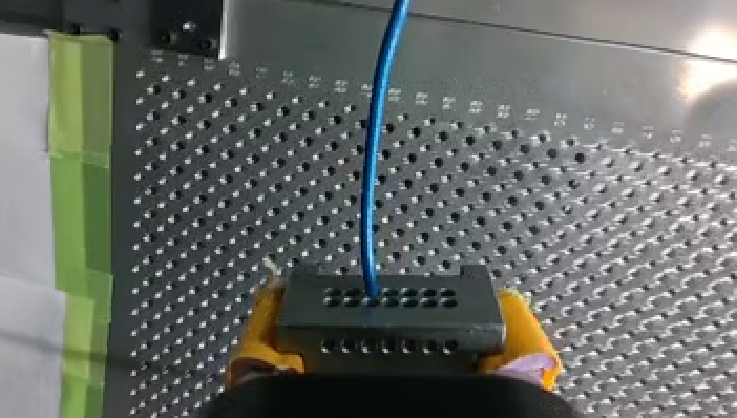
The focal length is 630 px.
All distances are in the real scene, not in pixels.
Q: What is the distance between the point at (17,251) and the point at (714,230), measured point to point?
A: roughly 21.9 in
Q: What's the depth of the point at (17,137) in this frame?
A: roughly 20.1 in
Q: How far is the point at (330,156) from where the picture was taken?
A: roughly 18.9 in
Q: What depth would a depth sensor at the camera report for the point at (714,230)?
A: roughly 17.9 in
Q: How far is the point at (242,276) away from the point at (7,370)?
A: roughly 10.1 in
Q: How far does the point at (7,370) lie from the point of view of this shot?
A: roughly 23.2 in
